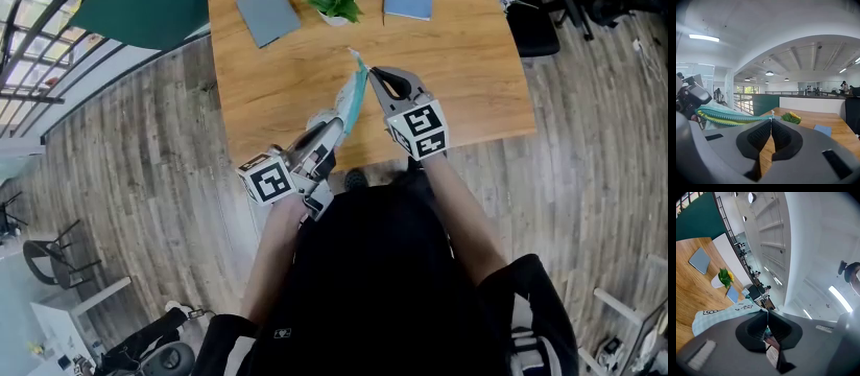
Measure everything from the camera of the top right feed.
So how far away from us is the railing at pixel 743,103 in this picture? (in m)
2.43 m
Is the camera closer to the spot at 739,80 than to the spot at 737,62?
No
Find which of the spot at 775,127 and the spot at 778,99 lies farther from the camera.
The spot at 778,99
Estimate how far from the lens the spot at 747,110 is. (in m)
2.21 m
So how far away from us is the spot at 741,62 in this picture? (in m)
2.25 m
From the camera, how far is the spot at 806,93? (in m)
4.50 m
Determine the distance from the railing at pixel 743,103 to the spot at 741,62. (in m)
1.90 m
